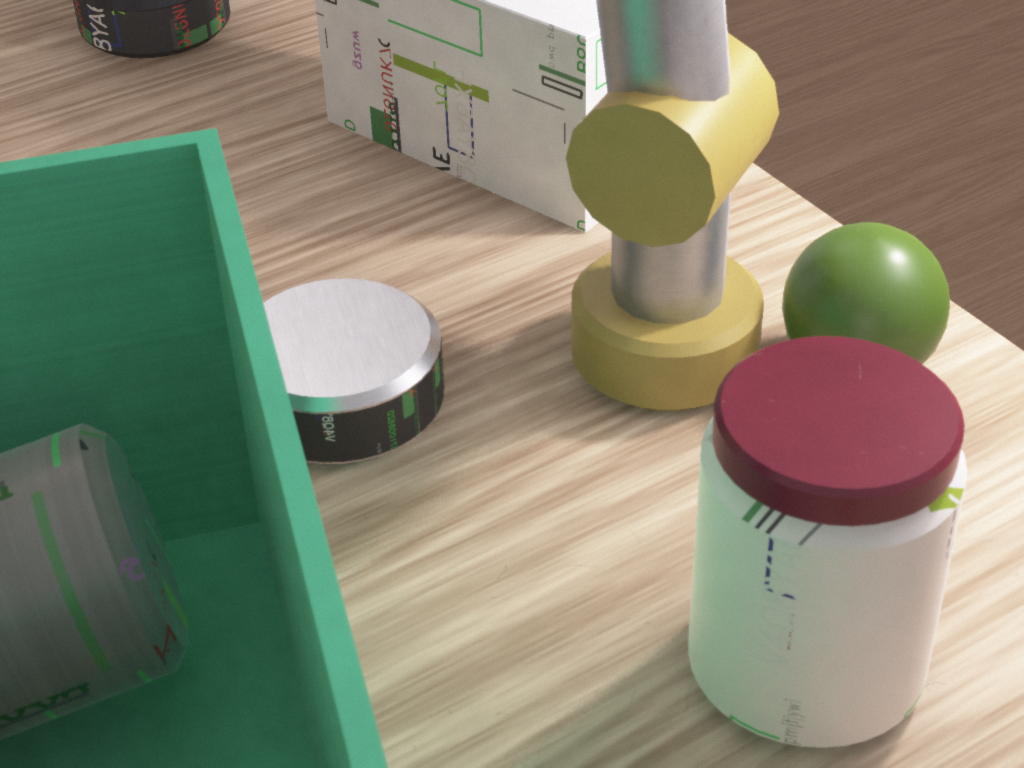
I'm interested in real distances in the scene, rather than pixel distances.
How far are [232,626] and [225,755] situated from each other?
0.057 metres

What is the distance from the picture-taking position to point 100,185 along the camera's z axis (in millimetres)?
531

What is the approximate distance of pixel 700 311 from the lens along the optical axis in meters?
0.673

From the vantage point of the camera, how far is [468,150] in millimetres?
808

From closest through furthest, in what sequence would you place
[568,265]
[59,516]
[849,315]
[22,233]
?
[59,516]
[22,233]
[849,315]
[568,265]

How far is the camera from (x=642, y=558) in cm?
62.2

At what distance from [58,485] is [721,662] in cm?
21.6

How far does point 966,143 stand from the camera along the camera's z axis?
8.462 feet

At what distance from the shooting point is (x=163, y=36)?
36.00 inches

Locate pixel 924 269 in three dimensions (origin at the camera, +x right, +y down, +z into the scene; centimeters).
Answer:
(16.1, -4.5, 65.7)

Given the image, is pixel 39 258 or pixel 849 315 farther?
pixel 849 315

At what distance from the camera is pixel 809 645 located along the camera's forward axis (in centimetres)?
51.6

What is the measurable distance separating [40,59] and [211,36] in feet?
0.310

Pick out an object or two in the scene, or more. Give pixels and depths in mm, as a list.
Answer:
- can [357,367]: 657 mm

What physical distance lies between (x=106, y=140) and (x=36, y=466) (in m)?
0.390

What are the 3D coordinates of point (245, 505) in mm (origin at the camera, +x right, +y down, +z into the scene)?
(-100, 46, 630)

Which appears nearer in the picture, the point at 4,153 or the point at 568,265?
the point at 568,265

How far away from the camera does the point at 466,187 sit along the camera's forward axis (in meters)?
0.818
